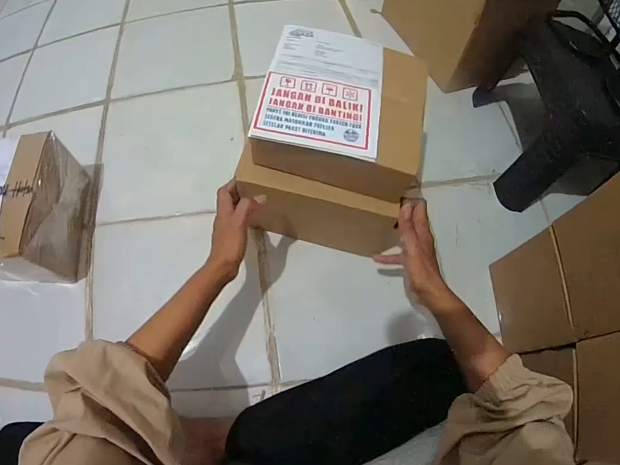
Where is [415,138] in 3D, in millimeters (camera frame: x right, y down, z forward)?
(128, -108, 415)

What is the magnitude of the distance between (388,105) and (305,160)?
12.6 cm

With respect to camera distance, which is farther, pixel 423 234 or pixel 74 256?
pixel 74 256

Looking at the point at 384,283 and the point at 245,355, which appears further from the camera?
the point at 384,283

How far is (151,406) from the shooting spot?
0.965 feet

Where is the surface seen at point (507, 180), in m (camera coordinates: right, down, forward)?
(0.399, -0.094, 0.653)

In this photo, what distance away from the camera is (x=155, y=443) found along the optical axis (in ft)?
0.918

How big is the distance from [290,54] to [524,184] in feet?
1.667

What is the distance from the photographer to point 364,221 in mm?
527

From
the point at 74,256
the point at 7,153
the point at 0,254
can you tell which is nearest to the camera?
the point at 0,254

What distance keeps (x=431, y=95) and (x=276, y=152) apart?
0.494 metres

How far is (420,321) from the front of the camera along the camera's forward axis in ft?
2.014

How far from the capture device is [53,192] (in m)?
0.484

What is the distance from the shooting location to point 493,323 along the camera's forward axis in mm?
612

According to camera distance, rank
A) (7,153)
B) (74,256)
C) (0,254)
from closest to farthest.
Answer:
(0,254), (7,153), (74,256)

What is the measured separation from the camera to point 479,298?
62.1 centimetres

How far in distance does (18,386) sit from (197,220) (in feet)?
1.611

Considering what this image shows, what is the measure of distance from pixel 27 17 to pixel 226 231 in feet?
3.912

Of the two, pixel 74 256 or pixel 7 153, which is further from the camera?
pixel 74 256

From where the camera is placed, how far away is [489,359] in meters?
0.352

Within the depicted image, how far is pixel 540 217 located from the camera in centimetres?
64.4

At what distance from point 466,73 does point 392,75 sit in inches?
15.38

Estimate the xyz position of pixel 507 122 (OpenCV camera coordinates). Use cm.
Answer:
(48.4, -24.6, 76.0)
